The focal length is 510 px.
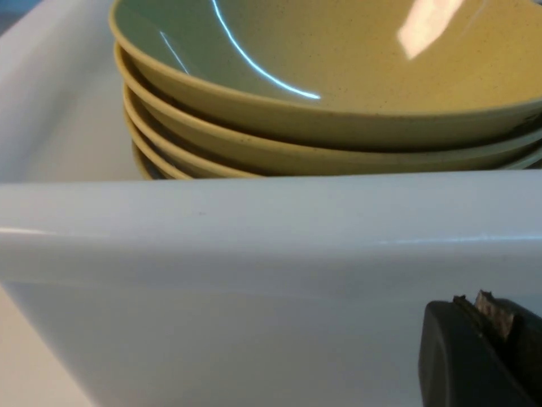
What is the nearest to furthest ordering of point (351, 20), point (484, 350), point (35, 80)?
1. point (484, 350)
2. point (35, 80)
3. point (351, 20)

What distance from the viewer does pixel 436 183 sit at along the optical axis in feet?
0.369

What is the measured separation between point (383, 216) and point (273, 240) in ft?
0.077

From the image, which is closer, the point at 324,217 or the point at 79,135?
the point at 324,217

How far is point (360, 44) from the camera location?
0.329 metres

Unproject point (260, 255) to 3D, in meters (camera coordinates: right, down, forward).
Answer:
(-0.002, 0.010, 0.101)

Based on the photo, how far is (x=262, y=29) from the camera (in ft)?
1.065

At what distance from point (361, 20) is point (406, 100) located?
62 mm

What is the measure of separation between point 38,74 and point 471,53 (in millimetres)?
227

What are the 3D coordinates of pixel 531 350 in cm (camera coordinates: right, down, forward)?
(4.8, 2.7, 9.3)

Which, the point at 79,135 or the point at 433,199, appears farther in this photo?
the point at 79,135

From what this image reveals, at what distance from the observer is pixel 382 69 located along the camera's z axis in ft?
1.064

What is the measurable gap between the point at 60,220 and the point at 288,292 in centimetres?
4.9

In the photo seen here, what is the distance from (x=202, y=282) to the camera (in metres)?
0.106

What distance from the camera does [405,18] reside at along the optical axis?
32.0 centimetres

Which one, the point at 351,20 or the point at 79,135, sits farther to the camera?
the point at 351,20

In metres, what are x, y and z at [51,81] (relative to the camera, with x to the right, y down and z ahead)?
(-0.100, -0.055, 0.235)

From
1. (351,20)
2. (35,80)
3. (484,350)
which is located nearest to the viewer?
(484,350)

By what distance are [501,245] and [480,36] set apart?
229mm

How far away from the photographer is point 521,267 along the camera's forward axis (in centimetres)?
10.0

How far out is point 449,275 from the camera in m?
0.101

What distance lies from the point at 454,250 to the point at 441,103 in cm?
21.6

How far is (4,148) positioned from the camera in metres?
0.191
